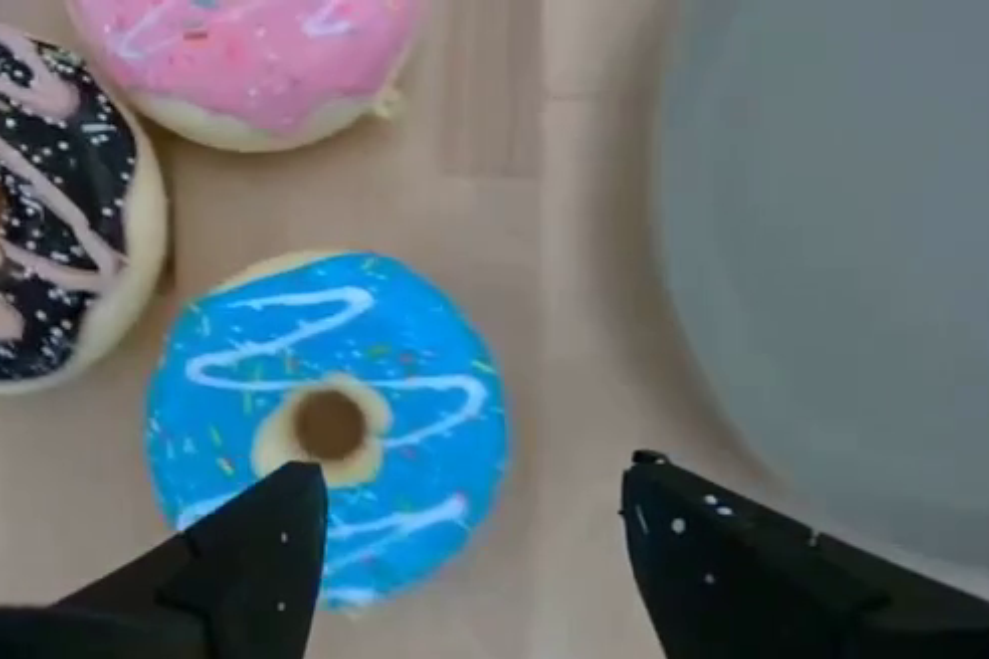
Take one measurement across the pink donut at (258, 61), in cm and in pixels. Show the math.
Actual size ~ 6.2 cm
Edges: (109, 76), (397, 76)
Apparent size = 397 - 109 = 288 px
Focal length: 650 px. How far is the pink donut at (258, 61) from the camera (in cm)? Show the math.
Distance = focal length * actual size / apparent size = 650 * 6.2 / 288 = 14.0 cm
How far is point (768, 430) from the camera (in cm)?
15.6
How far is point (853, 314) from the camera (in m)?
0.161
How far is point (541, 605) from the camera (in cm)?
16.9
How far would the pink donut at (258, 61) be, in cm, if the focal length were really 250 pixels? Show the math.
Distance = focal length * actual size / apparent size = 250 * 6.2 / 288 = 5.4 cm
